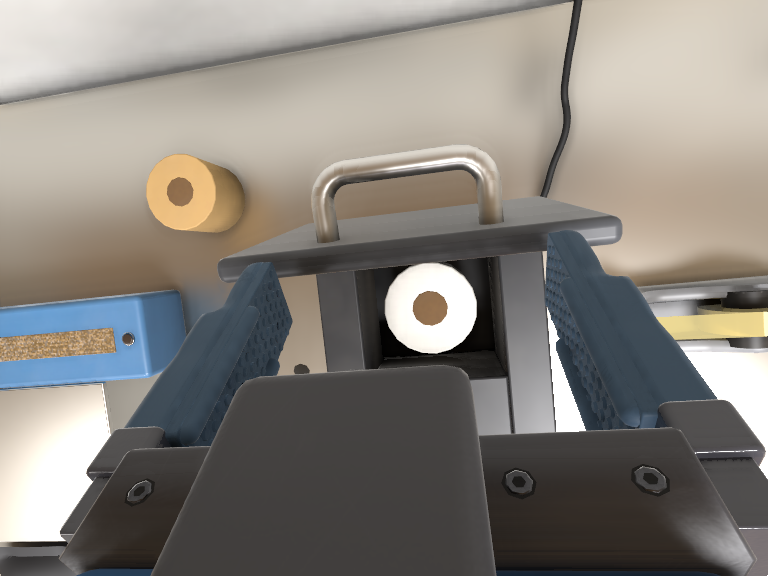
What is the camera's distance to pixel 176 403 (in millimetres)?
103

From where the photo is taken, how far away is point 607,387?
0.298 feet

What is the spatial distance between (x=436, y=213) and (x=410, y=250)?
0.090 meters

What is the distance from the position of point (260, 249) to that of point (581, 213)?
5.34 inches

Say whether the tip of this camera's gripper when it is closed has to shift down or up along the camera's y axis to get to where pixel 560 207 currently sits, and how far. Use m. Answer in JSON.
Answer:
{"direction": "up", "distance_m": 0.035}

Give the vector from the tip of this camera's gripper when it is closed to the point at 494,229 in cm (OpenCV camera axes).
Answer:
(3.3, -1.9, 0.8)

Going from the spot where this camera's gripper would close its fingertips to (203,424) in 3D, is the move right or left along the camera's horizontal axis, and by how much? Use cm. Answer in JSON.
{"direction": "left", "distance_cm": 5.1}

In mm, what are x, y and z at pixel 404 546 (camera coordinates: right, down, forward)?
(2, 22, 38)

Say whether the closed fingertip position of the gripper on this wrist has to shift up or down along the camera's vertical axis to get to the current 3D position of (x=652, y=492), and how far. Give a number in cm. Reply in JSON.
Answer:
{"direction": "down", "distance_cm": 3.0}

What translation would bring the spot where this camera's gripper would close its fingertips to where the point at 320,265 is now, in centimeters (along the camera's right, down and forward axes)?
(-3.4, -0.6, 1.7)

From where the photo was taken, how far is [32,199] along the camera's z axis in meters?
0.491

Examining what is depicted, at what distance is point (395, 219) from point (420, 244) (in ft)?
0.276

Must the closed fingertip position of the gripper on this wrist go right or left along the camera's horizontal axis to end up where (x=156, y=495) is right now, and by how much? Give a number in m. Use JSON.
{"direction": "left", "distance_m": 0.046}

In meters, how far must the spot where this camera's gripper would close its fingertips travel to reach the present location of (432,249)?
0.018

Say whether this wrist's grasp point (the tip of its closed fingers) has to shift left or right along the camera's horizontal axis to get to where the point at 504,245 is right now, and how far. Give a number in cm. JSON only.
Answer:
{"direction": "right", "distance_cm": 3.6}

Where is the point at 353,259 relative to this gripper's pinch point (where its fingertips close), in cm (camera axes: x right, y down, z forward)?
(-2.1, -0.9, 1.5)

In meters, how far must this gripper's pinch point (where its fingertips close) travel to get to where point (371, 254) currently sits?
0.022

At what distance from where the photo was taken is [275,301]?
156mm

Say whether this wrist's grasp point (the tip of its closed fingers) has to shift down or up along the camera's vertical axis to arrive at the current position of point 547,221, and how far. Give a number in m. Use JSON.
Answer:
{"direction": "up", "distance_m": 0.022}

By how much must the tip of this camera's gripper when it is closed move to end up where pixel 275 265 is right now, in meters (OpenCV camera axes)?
(-0.053, -0.006, 0.019)
